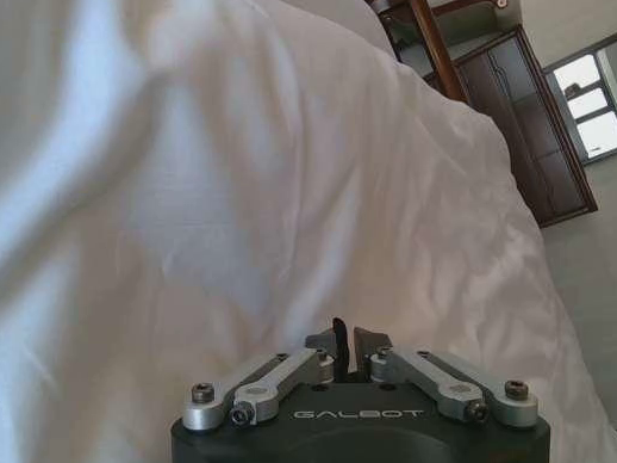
Q: Estimate how far from the lens the point at (535, 85) is.
A: 2.69 m
Q: Estimate how far from the lens the point at (555, 91) is.
A: 3.03 m
Q: Estimate how far from the lens the point at (587, 201) is.
A: 2.66 m
Q: Estimate how far from the lens the point at (214, 362) is.
A: 0.17 m
Q: Estimate how far from the lens the point at (550, 25) is.
A: 3.00 m
Q: Estimate how far from the lens the point at (530, 190) is.
A: 2.79 m
Q: How far apart, point to point, are the point at (214, 362) and the point at (151, 173)?
A: 0.07 m
Q: Distance of the point at (151, 173) from the lens?
A: 0.14 m
